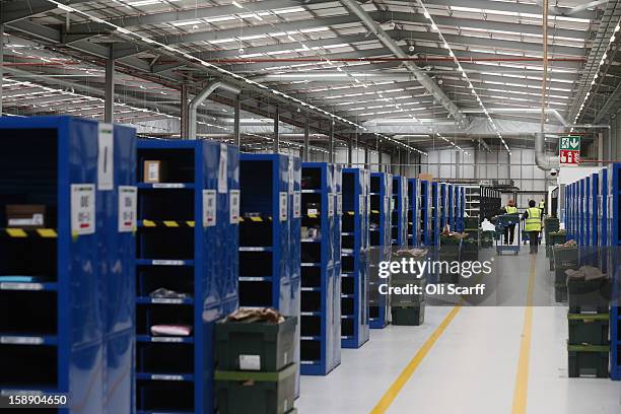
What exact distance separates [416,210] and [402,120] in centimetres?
1688

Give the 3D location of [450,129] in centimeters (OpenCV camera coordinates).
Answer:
(496, -276, 3450)

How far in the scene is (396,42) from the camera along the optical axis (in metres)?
20.9

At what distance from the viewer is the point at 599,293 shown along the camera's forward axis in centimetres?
1109

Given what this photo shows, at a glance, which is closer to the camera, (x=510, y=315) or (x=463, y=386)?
(x=463, y=386)

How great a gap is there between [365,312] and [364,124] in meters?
23.7

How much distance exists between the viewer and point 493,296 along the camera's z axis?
1952cm

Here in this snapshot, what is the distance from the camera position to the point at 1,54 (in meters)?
14.0

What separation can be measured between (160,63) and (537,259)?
14.4m

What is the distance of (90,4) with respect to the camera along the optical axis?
15.6 m

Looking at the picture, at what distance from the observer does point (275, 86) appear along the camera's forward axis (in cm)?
2645

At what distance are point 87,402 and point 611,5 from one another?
11.2 meters

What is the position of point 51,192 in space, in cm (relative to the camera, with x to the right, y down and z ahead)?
(-176, -10, 657)

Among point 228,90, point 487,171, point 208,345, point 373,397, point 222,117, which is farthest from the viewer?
point 487,171

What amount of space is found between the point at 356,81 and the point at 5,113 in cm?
1038

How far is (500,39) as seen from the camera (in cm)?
2014

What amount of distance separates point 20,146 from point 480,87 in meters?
23.0

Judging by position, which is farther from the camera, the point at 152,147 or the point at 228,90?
the point at 228,90

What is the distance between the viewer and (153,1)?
15.7 metres

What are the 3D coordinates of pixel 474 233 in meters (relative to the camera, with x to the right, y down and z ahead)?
(4.97, 0.82, 29.45)

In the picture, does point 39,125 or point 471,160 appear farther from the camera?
point 471,160

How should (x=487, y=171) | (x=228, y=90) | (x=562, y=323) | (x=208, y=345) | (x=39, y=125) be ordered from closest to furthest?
(x=39, y=125) < (x=208, y=345) < (x=562, y=323) < (x=228, y=90) < (x=487, y=171)

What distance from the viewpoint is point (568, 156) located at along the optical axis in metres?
30.7
